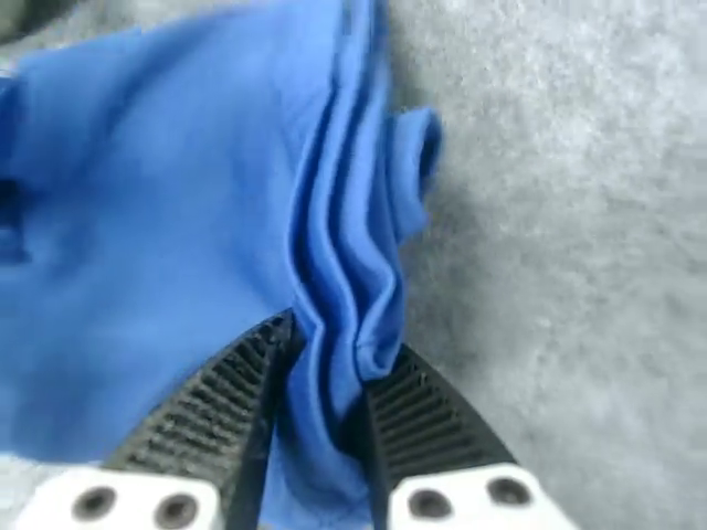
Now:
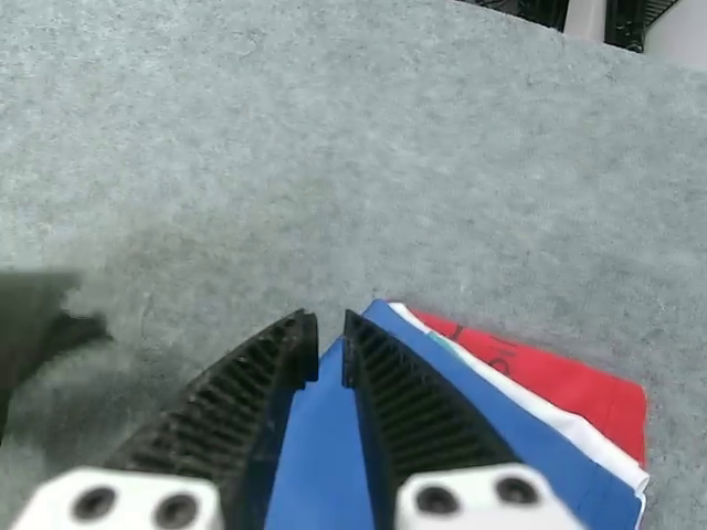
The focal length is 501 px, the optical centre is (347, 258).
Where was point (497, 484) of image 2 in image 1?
on the gripper
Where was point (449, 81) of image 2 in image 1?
out of view
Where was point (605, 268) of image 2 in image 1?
out of view
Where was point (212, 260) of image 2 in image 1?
[701, 240]
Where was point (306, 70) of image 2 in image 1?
out of view
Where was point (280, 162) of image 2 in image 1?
out of view
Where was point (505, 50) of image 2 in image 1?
out of view
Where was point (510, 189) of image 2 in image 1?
out of view
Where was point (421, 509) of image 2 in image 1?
on the gripper
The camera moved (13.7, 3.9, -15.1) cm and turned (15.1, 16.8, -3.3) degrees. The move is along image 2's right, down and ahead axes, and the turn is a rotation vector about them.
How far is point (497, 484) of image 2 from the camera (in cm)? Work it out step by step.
Same point in image 1: it moves with the camera, so can't triangulate
Depth by eye ≈ 7.8 cm
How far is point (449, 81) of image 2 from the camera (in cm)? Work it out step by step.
Same point in image 1: out of view, so can't triangulate
Depth by eye ≈ 34.6 cm
